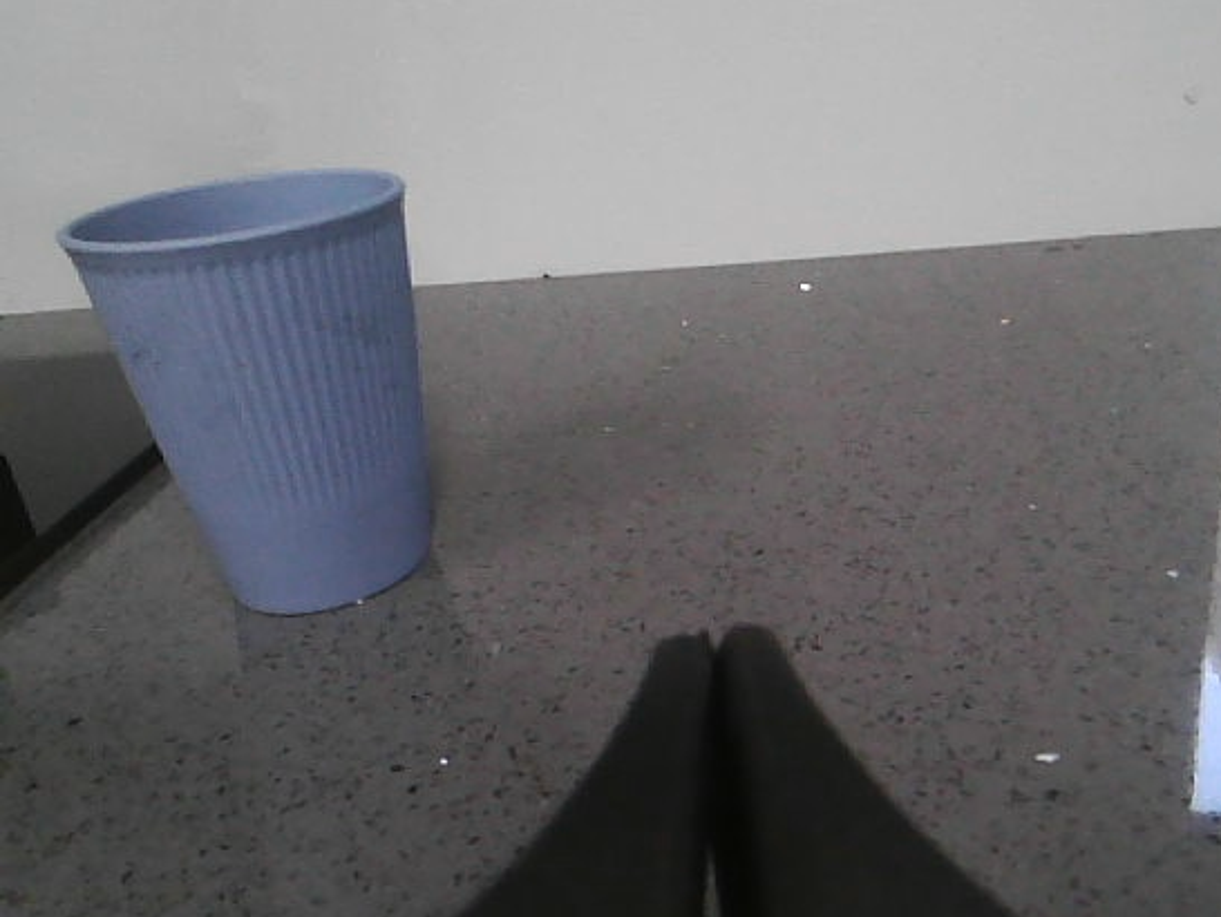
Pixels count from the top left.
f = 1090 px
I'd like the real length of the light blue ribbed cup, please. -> Somewhere around 123 millimetres.
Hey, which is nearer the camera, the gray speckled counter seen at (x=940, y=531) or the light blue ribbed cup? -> Should be the light blue ribbed cup.
